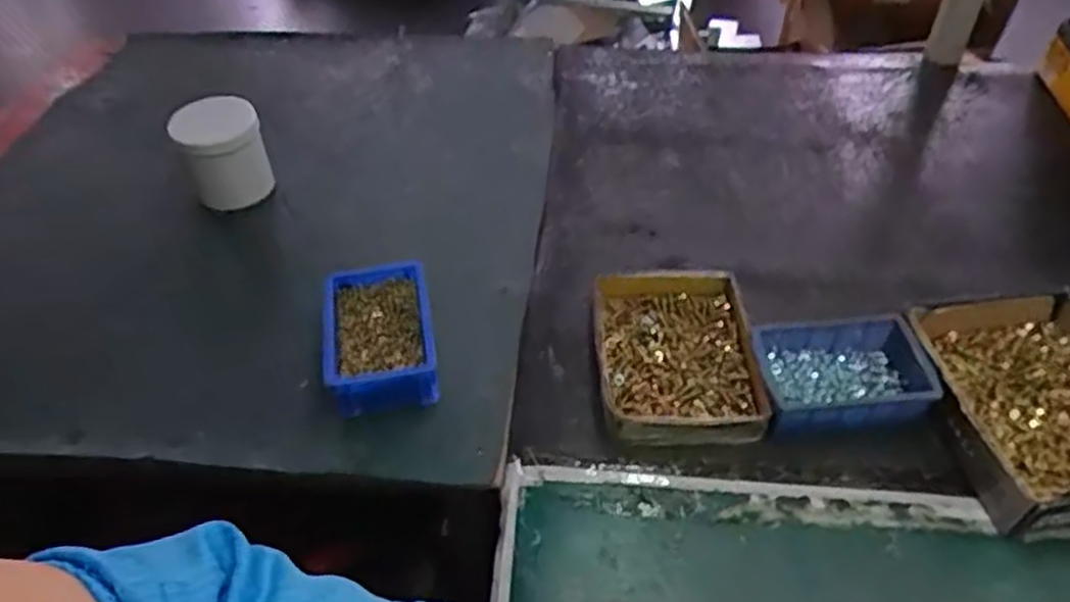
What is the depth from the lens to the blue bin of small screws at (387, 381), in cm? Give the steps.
Edge pixels: (379, 266), (379, 410)
True size across the line of sight ≈ 13.5 cm
Apparent size = 410 - 266 = 144 px
Focal length ≈ 760 px
Distance from the camera = focal length * true size / apparent size = 760 * 13.5 / 144 = 71.2 cm
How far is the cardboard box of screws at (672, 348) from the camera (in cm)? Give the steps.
Edge pixels: (597, 360), (756, 360)
True size across the line of sight ≈ 15.0 cm
Apparent size = 756 - 597 = 159 px
Distance from the camera = focal length * true size / apparent size = 760 * 15.0 / 159 = 71.7 cm
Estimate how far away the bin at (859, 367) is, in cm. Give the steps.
Edge pixels: (763, 380), (932, 363)
True size across the line of sight ≈ 15.1 cm
Apparent size = sqrt((932 - 763)^2 + (380 - 363)^2) = 170 px
Distance from the camera = focal length * true size / apparent size = 760 * 15.1 / 170 = 67.5 cm
